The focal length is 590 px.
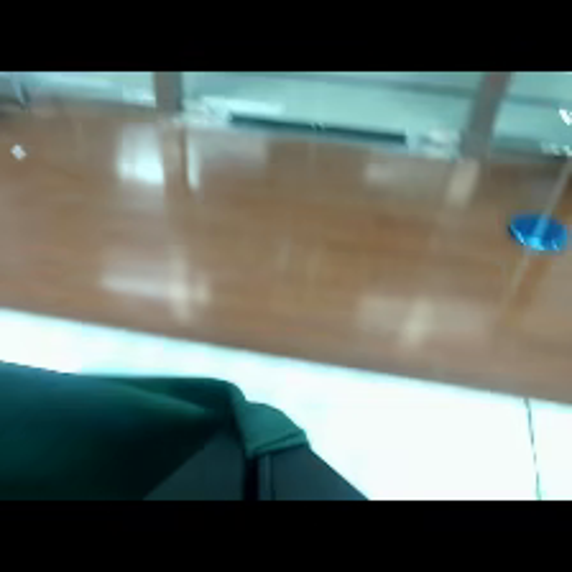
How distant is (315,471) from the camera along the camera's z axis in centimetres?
15.1
